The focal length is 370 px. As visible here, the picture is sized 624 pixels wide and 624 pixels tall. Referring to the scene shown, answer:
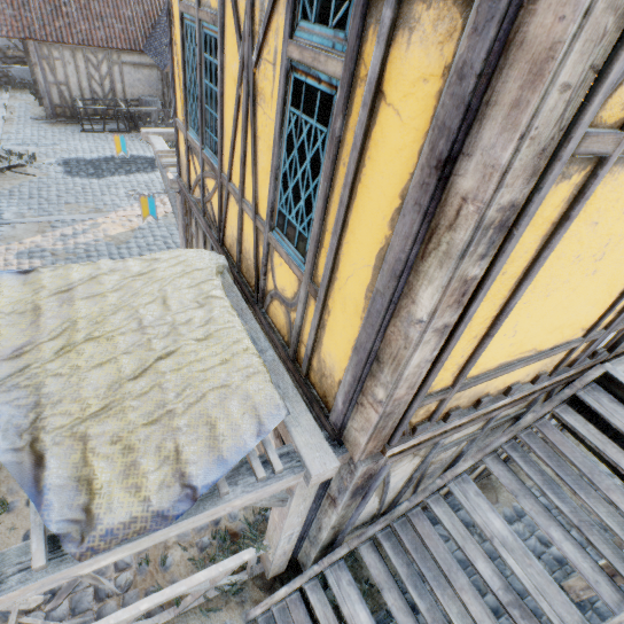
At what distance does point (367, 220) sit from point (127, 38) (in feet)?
66.4

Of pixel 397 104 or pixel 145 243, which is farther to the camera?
pixel 145 243

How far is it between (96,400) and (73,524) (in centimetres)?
91

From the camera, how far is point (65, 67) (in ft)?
52.0

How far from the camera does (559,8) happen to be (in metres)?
1.26

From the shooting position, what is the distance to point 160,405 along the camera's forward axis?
9.33 feet

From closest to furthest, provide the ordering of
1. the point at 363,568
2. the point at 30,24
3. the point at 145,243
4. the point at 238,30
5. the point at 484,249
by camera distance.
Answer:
the point at 484,249
the point at 238,30
the point at 363,568
the point at 145,243
the point at 30,24

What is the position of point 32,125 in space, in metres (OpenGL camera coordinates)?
(-12.13, 8.03, -15.72)

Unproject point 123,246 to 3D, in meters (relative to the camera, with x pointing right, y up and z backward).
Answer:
(-5.19, 1.78, -9.91)

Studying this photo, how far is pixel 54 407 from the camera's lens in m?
2.66

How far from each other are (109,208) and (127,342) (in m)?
9.96

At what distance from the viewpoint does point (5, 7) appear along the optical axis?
47.4 ft

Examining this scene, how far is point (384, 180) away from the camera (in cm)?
203

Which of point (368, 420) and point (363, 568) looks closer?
point (368, 420)

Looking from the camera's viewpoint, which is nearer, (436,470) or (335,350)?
(335,350)

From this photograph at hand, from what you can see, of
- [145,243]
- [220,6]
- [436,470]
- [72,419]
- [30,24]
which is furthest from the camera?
[30,24]

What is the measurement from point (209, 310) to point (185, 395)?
1099 mm

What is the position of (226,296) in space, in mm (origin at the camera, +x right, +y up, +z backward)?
(-967, 162, -4088)

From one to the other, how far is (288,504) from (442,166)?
2.96 m

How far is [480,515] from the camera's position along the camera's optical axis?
4010 millimetres

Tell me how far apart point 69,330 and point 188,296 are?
116 centimetres

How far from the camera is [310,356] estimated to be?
10.4ft

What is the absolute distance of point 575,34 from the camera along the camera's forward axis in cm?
125
